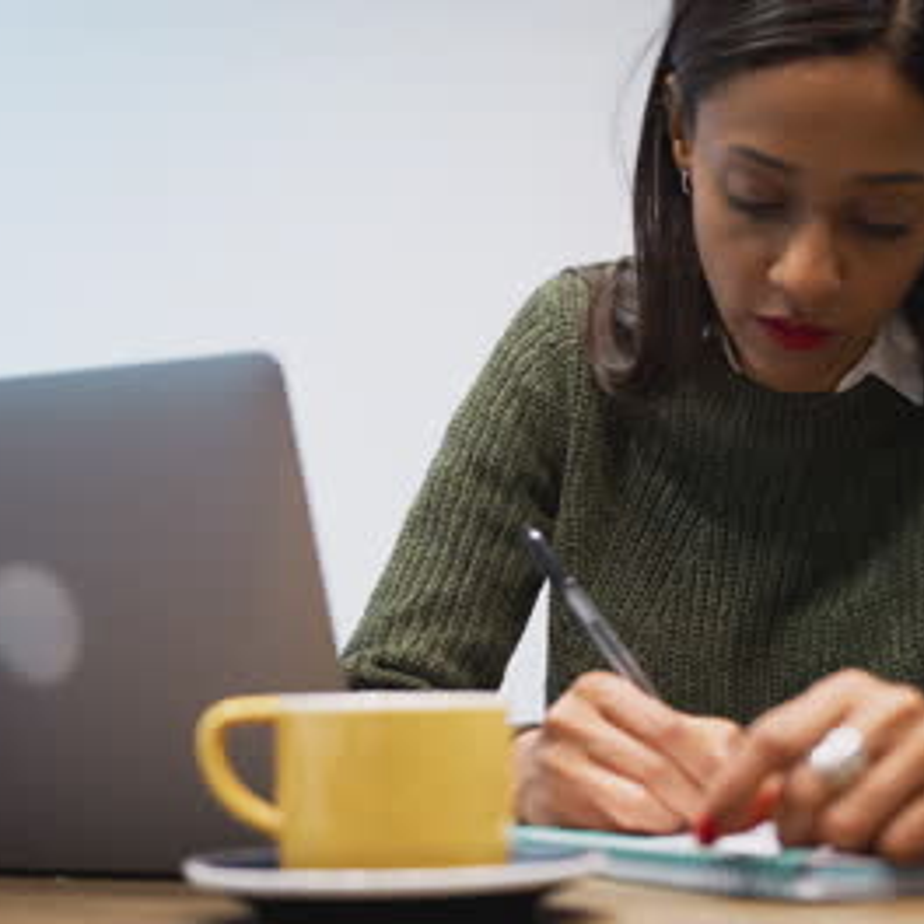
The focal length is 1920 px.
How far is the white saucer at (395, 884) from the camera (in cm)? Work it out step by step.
Opposite edges: (181, 873), (585, 873)
Real size: about 12.7 cm
Size in pixels = 585 - 181 = 404 px
Depth = focal length * real size / size in pixels = 1920 * 12.7 / 404 = 60.4 cm
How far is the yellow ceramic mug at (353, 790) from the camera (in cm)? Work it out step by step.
Opposite edges: (202, 781), (514, 775)
Real size: about 10.4 cm
Size in pixels = sqrt((514 - 202)^2 + (781 - 775)^2) = 312 px
Depth = focal length * real size / size in pixels = 1920 * 10.4 / 312 = 64.0 cm
